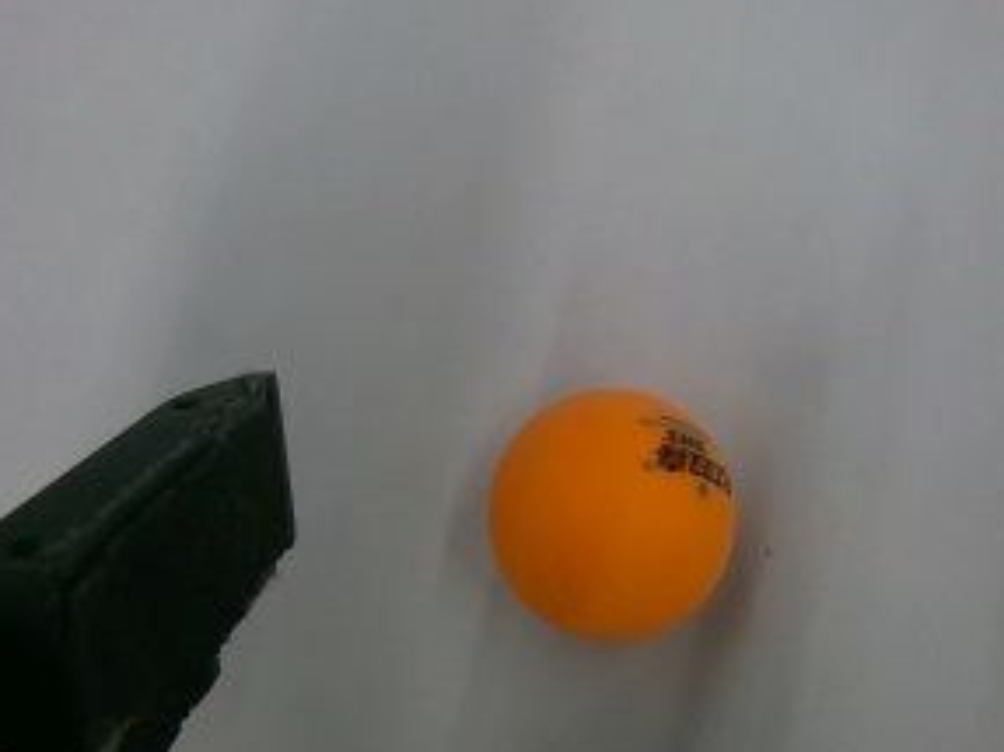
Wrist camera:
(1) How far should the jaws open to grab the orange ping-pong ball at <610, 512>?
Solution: Around 0.039 meters, I'd say.
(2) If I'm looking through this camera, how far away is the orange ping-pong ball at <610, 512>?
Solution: 0.114 meters.
